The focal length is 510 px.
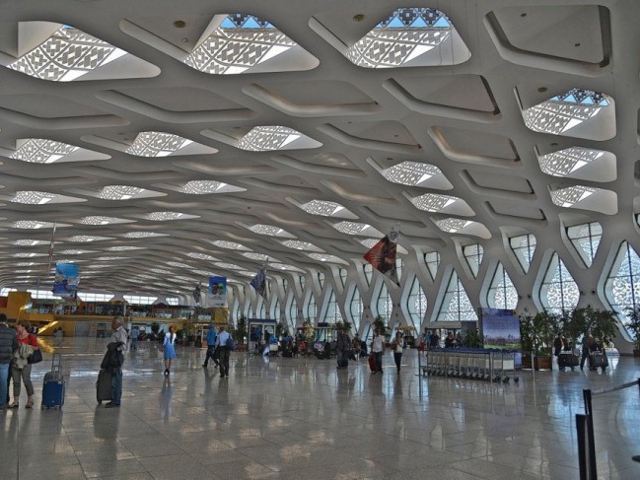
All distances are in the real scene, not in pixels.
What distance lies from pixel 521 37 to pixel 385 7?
12.3ft

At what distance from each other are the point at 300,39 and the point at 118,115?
24.5 ft

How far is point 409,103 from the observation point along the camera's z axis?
14510 mm

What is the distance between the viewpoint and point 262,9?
32.0 feet

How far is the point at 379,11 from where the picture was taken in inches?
405

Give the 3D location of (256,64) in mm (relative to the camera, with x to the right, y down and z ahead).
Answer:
(-1559, -4331, 12479)

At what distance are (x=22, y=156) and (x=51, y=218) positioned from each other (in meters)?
13.6

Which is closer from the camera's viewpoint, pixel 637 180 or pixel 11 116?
pixel 11 116

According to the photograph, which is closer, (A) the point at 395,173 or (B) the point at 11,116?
(B) the point at 11,116

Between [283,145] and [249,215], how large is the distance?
43.4 feet

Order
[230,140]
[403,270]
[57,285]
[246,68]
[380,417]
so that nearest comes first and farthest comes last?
[380,417] → [246,68] → [230,140] → [57,285] → [403,270]

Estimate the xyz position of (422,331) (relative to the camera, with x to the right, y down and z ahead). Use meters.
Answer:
(7.36, 6.59, 36.64)

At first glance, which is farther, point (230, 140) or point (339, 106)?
point (230, 140)

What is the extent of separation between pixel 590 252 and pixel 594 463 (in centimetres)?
2649

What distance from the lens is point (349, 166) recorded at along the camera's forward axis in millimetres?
22057

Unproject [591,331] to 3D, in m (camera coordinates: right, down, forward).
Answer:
(12.04, 4.08, 22.87)

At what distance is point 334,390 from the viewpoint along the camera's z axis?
11.0 metres

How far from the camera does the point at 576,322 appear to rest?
23157 millimetres

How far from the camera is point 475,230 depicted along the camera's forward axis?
30.9 m

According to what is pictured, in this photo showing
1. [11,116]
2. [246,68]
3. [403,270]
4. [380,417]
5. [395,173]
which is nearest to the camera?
[380,417]

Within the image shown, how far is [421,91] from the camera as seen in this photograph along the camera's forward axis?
14.4m

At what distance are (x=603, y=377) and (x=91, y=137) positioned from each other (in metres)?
18.2

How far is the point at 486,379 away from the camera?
13.4m
